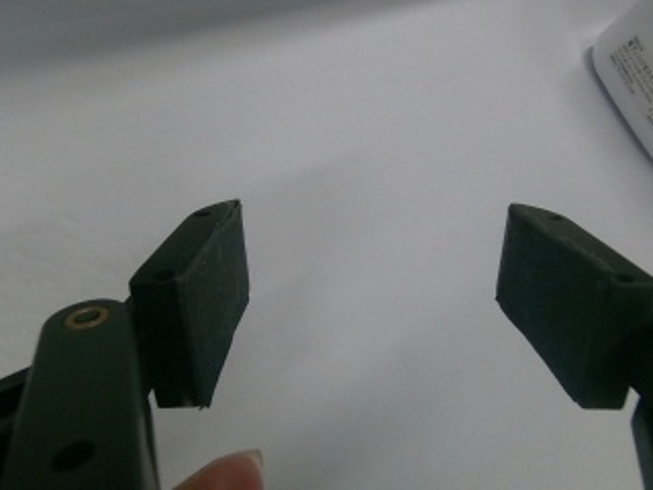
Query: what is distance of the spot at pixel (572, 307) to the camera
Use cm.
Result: 8.3 centimetres
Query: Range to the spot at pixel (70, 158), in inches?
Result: 5.9 inches
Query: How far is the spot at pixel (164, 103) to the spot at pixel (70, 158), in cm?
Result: 3.9 centimetres
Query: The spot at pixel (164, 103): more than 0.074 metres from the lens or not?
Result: yep
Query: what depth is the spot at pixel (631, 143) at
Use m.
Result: 0.261 metres
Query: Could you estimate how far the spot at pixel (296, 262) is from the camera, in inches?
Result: 6.5 inches
